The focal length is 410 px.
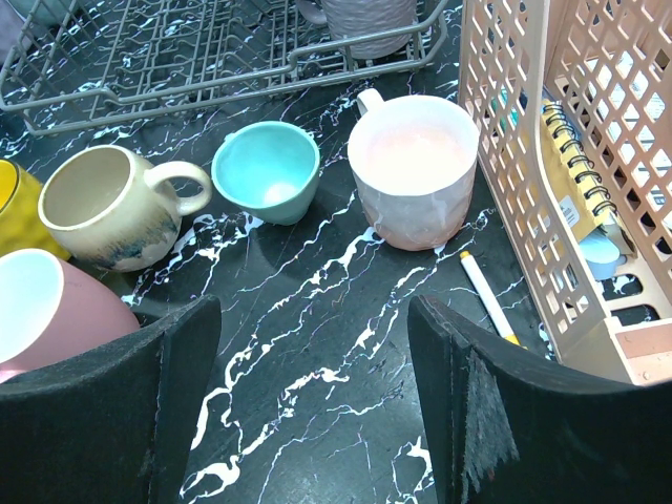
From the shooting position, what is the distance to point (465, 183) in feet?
0.890

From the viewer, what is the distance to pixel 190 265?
0.380 m

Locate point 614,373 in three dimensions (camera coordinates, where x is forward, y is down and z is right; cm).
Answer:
(20.4, 5.9, 13.9)

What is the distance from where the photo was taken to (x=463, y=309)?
31.1cm

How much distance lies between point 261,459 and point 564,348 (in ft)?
0.721

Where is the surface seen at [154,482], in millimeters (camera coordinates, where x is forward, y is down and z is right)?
(93, 51, -41)

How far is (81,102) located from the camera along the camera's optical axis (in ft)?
1.744

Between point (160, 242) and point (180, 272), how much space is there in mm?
39

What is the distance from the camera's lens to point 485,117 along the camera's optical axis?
335mm

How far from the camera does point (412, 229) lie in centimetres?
29.9

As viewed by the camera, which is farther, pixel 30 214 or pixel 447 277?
pixel 30 214

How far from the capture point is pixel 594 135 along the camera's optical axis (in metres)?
0.339

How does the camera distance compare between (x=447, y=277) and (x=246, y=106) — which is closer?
(x=447, y=277)

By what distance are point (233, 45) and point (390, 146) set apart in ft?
1.067

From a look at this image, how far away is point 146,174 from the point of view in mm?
332

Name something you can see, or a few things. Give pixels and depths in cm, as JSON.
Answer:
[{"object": "pen", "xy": [485, 297], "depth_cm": 30.2}]

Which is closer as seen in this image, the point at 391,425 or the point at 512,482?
the point at 512,482

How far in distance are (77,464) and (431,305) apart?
3.79 inches
